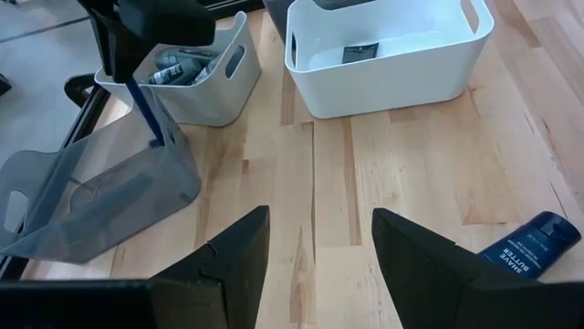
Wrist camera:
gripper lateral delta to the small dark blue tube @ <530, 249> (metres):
right 0.161
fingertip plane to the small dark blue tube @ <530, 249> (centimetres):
8.3
